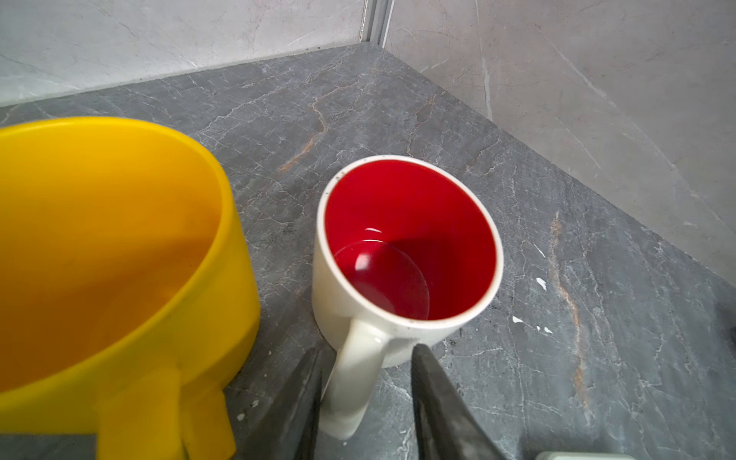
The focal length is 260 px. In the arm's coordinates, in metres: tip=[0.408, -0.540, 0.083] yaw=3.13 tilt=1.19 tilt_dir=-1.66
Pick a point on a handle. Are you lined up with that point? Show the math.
Handle: at (354, 376)
Going straight down, the gripper lands at: (366, 367)
Error right in the picture ~ -0.005 m
Error up in the picture ~ -0.004 m
Picture right, in the arm's axes = (cos(yaw), sin(yaw)) = (cos(3.13), sin(3.13)) = (-1.000, 0.012)
Picture up, in the arm's axes = (-sin(yaw), cos(yaw)) = (-0.012, -1.000)
Move = error right * picture right + error up * picture up = -0.005 * (-1.000, 0.012) + (-0.004) * (-0.012, -1.000) = (0.005, 0.004) m
New position = tip + move = (0.408, -0.540) + (0.005, 0.004) = (0.413, -0.536) m
Length of the move = sqrt(0.005**2 + 0.004**2) = 0.006 m
Lined up (within 0.02 m)? 0.006 < 0.02, so yes
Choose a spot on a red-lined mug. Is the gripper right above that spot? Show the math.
Red-lined mug: at (410, 253)
Going straight down, the gripper lands at: (366, 367)
Error right in the picture ~ 0.039 m
Error up in the picture ~ 0.075 m
Picture right, in the arm's axes = (cos(yaw), sin(yaw)) = (cos(3.13), sin(3.13)) = (-1.000, 0.012)
Picture up, in the arm's axes = (-sin(yaw), cos(yaw)) = (-0.012, -1.000)
Move = error right * picture right + error up * picture up = 0.039 * (-1.000, 0.012) + 0.075 * (-0.012, -1.000) = (-0.040, -0.075) m
New position = tip + move = (0.408, -0.540) + (-0.040, -0.075) = (0.368, -0.615) m
Length of the move = sqrt((-0.040)**2 + (-0.075)**2) = 0.085 m
Lined up (within 0.02 m)? 0.085 >= 0.02, so no
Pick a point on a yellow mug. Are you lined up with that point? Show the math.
Yellow mug: at (90, 186)
Going straight down, the gripper lands at: (366, 367)
Error right in the picture ~ -0.105 m
Error up in the picture ~ 0.046 m
Picture right, in the arm's axes = (cos(yaw), sin(yaw)) = (cos(3.13), sin(3.13)) = (-1.000, 0.012)
Picture up, in the arm's axes = (-sin(yaw), cos(yaw)) = (-0.012, -1.000)
Move = error right * picture right + error up * picture up = -0.105 * (-1.000, 0.012) + 0.046 * (-0.012, -1.000) = (0.104, -0.047) m
New position = tip + move = (0.408, -0.540) + (0.104, -0.047) = (0.512, -0.587) m
Length of the move = sqrt(0.104**2 + (-0.047)**2) = 0.114 m
Lined up (within 0.02 m)? 0.114 >= 0.02, so no
